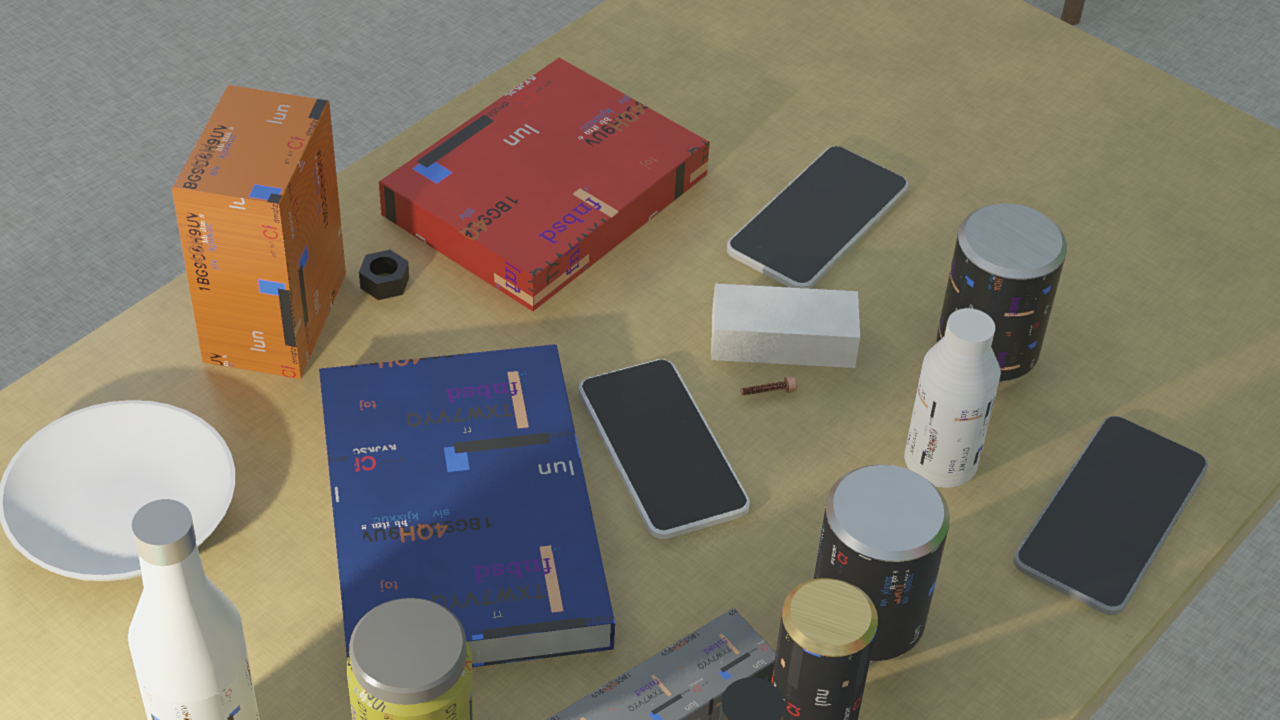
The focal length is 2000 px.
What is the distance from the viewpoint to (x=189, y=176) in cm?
128.7

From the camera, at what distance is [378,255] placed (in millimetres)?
1454

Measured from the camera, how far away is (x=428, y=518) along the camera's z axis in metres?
1.27

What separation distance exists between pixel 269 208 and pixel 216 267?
75 mm

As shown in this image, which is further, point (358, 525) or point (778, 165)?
point (778, 165)

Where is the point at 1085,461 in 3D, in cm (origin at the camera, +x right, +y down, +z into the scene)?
(30.2, 6.9, 135.4)

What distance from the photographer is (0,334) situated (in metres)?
2.40

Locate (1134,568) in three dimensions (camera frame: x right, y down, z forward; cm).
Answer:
(32.0, 13.5, 129.2)

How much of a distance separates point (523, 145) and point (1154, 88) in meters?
0.53

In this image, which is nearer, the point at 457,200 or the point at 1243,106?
the point at 457,200

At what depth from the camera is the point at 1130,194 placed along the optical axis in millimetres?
1558

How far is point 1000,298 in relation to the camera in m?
1.35

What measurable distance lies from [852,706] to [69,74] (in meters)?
1.93

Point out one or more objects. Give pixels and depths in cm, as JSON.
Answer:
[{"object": "nut", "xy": [384, 266], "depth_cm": 146.1}, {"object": "can", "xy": [886, 548], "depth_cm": 116.6}]

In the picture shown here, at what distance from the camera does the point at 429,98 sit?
2730 millimetres

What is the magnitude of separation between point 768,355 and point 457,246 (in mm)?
243

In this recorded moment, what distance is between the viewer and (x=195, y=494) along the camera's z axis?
1.31 metres

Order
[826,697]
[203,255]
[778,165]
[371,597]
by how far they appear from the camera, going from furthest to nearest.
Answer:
1. [778,165]
2. [203,255]
3. [371,597]
4. [826,697]
